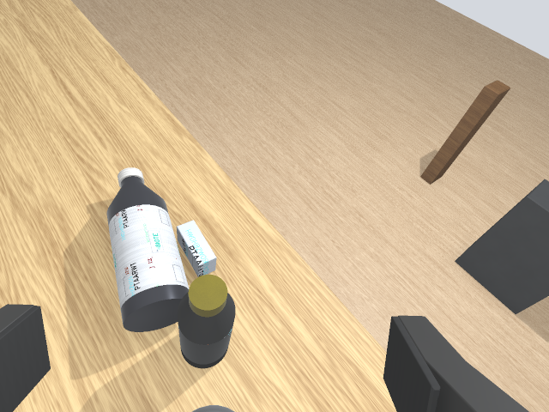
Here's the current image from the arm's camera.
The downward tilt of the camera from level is 49 degrees.
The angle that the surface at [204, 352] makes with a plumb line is 0 degrees.
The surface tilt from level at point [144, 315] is 90 degrees.
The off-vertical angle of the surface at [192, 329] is 26 degrees.
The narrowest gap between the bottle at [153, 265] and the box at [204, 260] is 0.5cm.
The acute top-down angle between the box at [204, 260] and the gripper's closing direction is 55 degrees.
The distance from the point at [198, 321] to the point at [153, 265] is 9.0cm.
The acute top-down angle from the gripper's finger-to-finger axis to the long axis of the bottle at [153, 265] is 66 degrees.
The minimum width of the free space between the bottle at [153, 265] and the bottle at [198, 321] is 0.5cm.
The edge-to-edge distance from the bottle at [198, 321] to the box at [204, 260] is 5.1cm.
